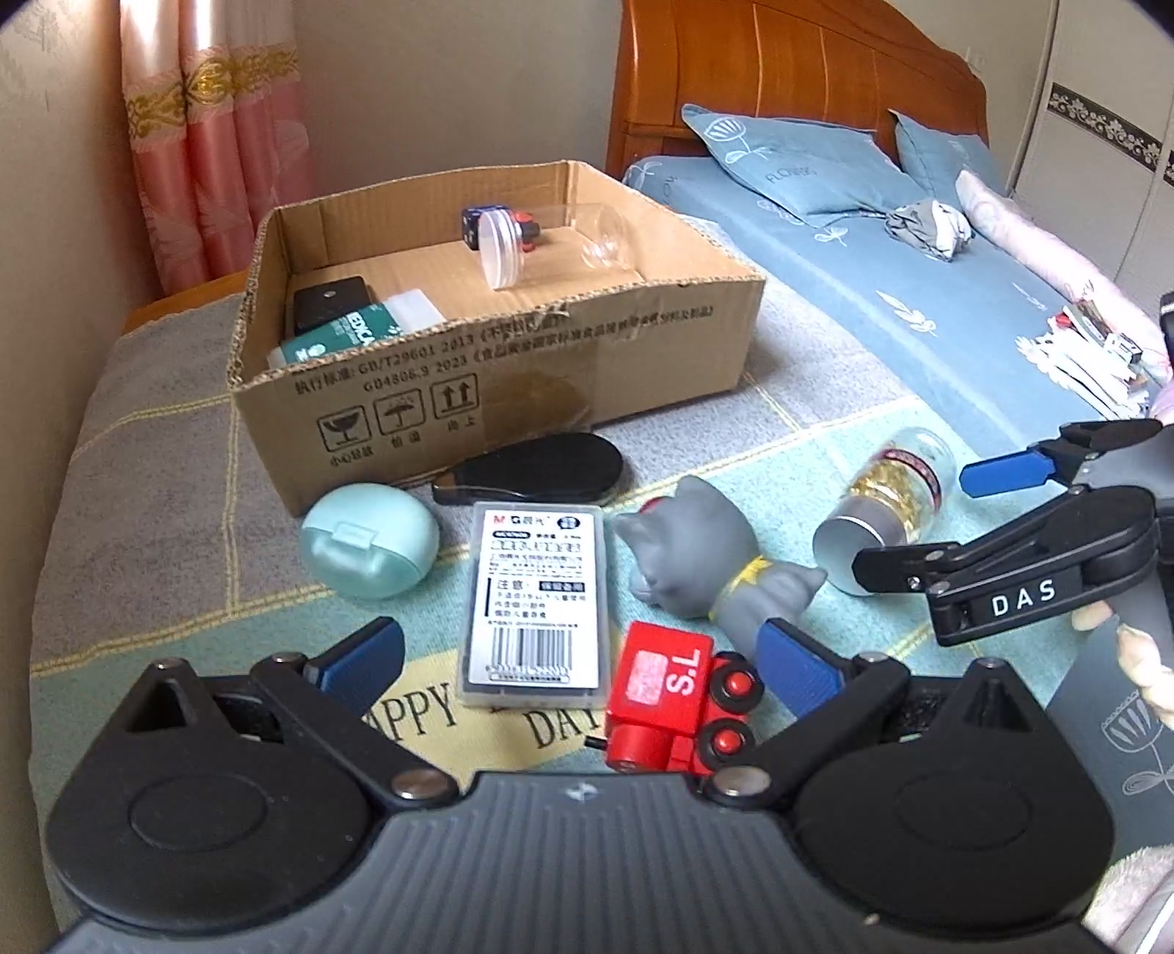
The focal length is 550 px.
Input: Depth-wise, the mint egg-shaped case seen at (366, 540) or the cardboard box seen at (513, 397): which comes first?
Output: mint egg-shaped case
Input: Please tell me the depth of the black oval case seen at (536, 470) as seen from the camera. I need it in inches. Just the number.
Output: 9.6
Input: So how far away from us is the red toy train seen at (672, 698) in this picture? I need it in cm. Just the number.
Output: 16.3
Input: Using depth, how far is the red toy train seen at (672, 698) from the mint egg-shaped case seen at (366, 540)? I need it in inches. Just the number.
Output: 5.0
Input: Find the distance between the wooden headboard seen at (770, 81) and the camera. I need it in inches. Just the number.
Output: 41.0
